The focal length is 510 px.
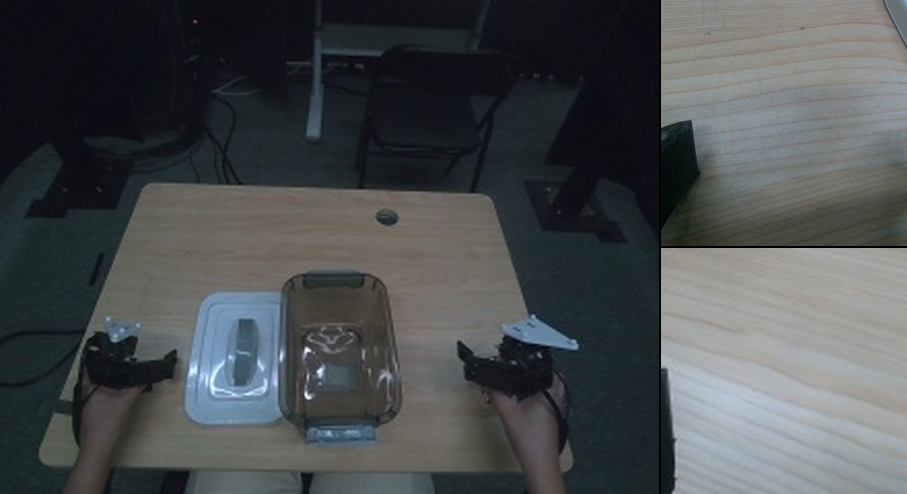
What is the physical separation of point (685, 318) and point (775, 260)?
2.40 inches

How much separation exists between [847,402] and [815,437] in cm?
2.3

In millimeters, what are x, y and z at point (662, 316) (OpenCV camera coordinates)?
(-60, -27, 256)

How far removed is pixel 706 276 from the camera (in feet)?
0.89

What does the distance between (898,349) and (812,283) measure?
0.06 metres

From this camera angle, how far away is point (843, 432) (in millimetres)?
214

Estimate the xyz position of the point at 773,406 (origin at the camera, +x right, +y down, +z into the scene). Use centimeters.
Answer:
(-0.4, 1.6, 22.3)

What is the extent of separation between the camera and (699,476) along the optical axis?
205 millimetres

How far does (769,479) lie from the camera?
20.3 centimetres

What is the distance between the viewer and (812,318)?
0.25m

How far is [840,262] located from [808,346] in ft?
0.20

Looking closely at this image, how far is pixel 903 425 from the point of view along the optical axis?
0.21 meters

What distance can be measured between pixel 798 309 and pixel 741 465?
8.9 cm

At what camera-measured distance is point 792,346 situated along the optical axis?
0.24 metres

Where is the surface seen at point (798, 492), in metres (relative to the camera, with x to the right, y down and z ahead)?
(0.006, 0.048, 0.199)

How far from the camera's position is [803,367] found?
23.5 cm

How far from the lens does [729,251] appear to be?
0.28 m

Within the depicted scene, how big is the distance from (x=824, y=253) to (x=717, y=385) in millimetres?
103
